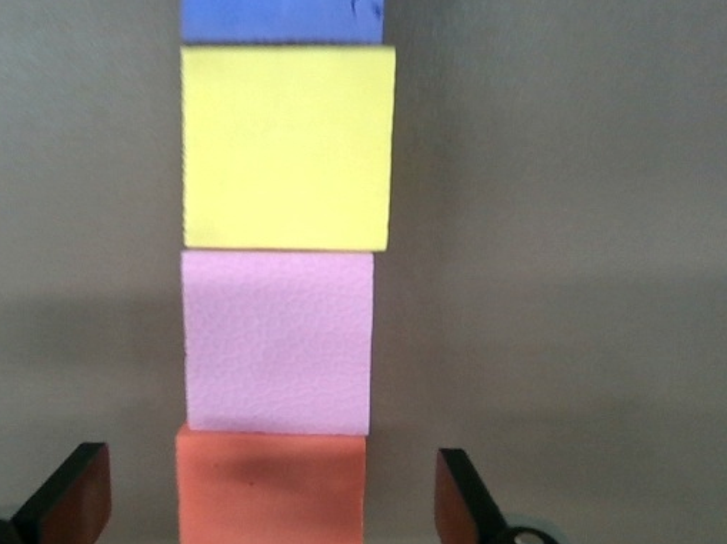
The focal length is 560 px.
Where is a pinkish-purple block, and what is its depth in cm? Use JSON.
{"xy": [277, 323], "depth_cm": 17.5}
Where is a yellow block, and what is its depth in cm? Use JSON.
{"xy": [286, 123], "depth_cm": 16.3}
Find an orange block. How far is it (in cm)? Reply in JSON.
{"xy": [270, 510], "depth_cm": 18.5}
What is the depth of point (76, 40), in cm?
22.2
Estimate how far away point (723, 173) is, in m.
0.214
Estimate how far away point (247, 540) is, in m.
0.188
